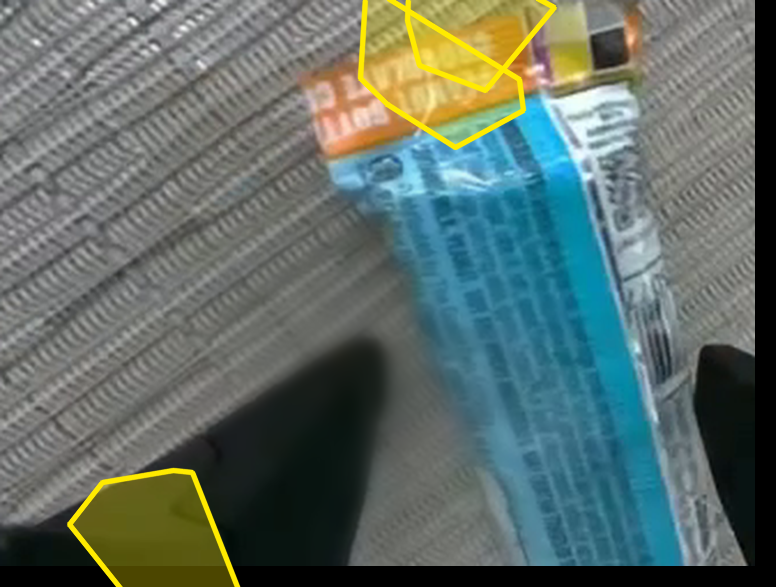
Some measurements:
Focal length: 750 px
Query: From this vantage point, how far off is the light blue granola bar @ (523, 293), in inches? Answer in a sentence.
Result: In camera coordinates, the light blue granola bar @ (523, 293) has a depth of 3.5 inches.
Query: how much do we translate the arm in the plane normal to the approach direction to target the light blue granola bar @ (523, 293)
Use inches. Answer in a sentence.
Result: To aim the arm at the light blue granola bar @ (523, 293), jog it 0.2 inches left and 0.8 inches up.
